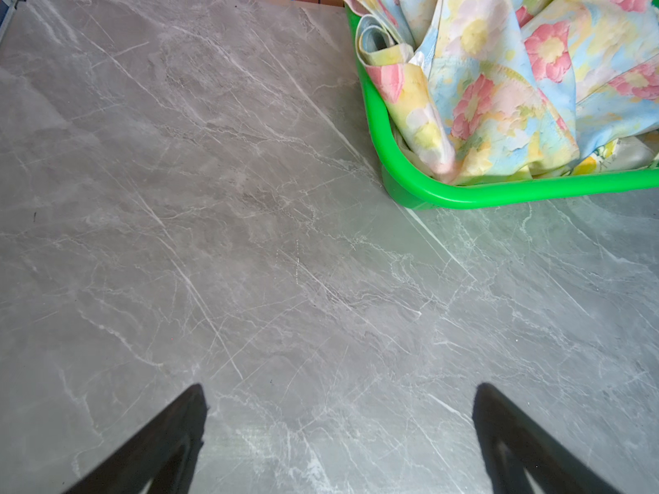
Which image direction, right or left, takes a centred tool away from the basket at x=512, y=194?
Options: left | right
left
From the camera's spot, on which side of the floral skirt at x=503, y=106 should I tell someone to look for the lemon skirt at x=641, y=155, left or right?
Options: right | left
right
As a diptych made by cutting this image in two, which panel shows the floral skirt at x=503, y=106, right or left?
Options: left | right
right
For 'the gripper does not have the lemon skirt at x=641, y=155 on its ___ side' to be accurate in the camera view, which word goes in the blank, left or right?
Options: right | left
left
